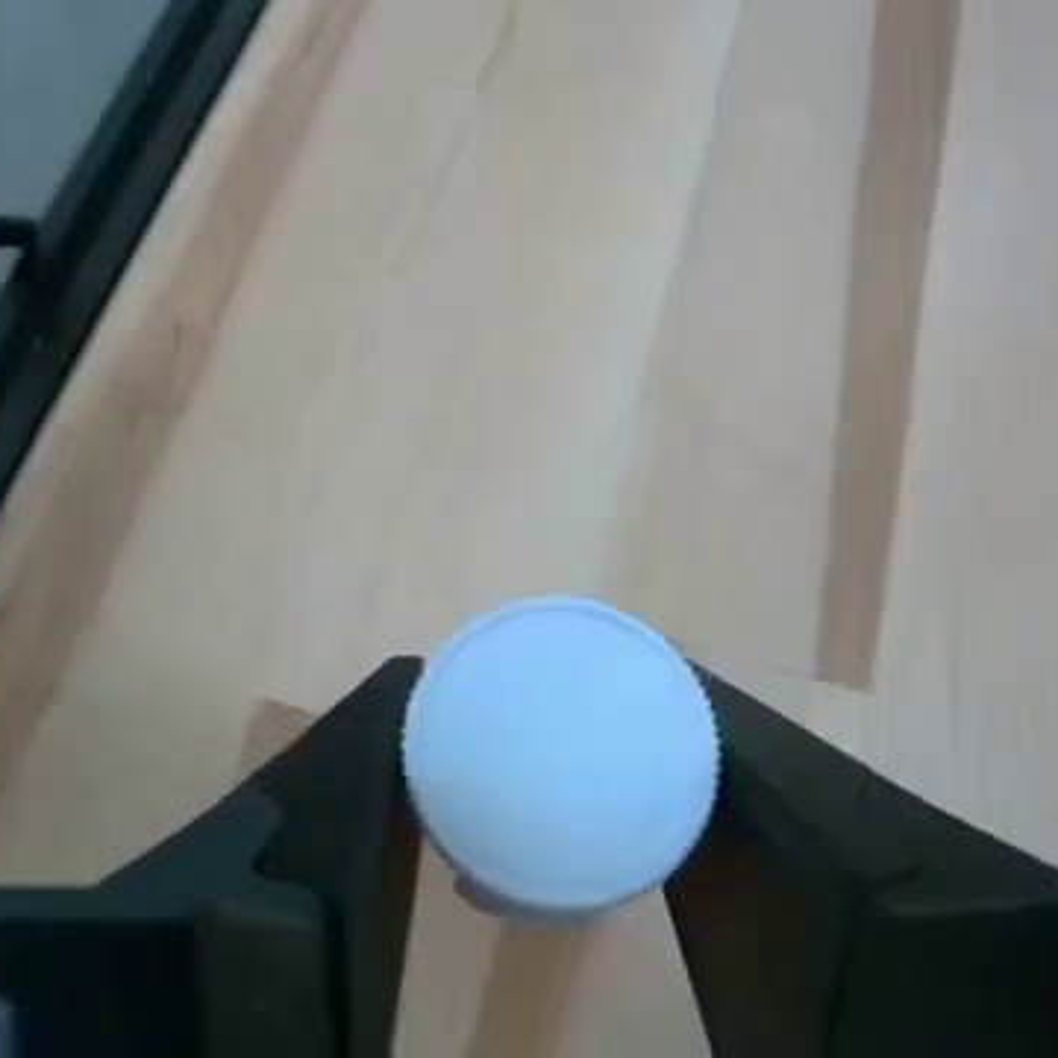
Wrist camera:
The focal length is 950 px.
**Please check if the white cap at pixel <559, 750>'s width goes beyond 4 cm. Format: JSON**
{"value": false}

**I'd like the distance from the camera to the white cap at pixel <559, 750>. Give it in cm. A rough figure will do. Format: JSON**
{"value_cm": 8}

